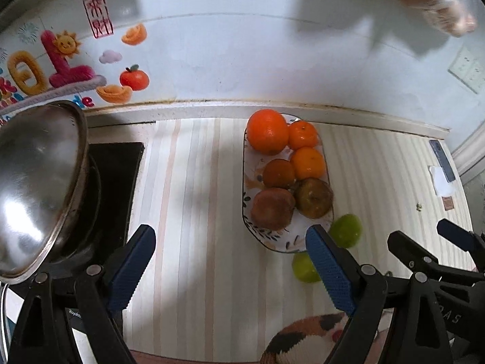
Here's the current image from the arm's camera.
Along the camera's viewing axis, the brown fruit at pixel (272, 209) is 288 mm out.
Along the camera's viewing axis, the white floral plate at pixel (289, 240) is 310 mm out.
Edge to edge, the brown fruit at pixel (272, 209) spans 60 mm.
The real-world distance between the white floral plate at pixel (289, 240) and the brown fruit at pixel (272, 209) is approximately 70 mm.
